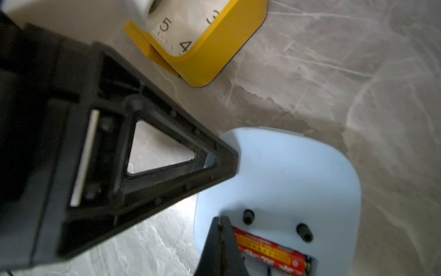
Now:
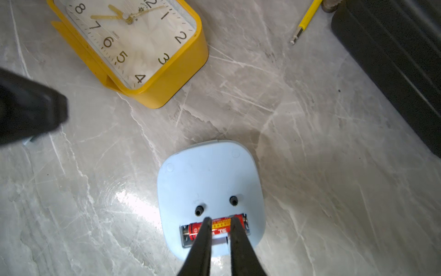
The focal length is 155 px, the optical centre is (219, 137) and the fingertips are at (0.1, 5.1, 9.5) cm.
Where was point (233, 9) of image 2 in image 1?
out of view
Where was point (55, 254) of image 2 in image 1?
[105, 243]
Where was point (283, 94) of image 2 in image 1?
[389, 48]
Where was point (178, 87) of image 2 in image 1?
[230, 56]
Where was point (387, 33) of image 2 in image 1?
out of view
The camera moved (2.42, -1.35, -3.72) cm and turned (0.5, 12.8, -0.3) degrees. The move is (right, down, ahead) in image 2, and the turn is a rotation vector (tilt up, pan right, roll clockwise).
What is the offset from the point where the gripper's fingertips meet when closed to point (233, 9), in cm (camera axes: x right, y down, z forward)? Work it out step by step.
Same point in image 1: out of view, so can't triangulate
Depth ≈ 18.7 cm
Right of the camera ≈ 1.7 cm
Down from the camera ≈ -14.4 cm
From the fingertips = (right, down, depth) - fingertips = (1.7, -14.4, 18.7) - (0.1, 5.1, 9.5) = (1.6, -19.5, 9.2) cm
Would the fingertips close on that exact spot? no
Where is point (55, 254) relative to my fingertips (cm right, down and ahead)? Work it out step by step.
Same point in image 1: (105, 243)
Lens distortion: small
With the camera's turn undone = (105, 243) rotated by (-0.5, -12.8, 0.3) degrees = (38, 269)
Disparity in x = 38 - 55 = -17 px
Pixels from centre = 38 - 219 = -181 px
Depth = (focal length * move right - pixels from centre * move ahead) / disparity = (155 * 2.42 - (-181) * (-3.72)) / (-17) = (375.1 - 673.32) / (-17) = -298.22 / (-17) = 17.5 cm
Right of the camera ≈ -18.6 cm
Down from the camera ≈ 12.3 cm
From the fingertips = (right, down, depth) - fingertips = (-18.6, 12.3, 17.5) - (0.1, 5.1, 9.5) = (-18.7, 7.2, 8.0) cm
Would the fingertips close on that exact spot? no
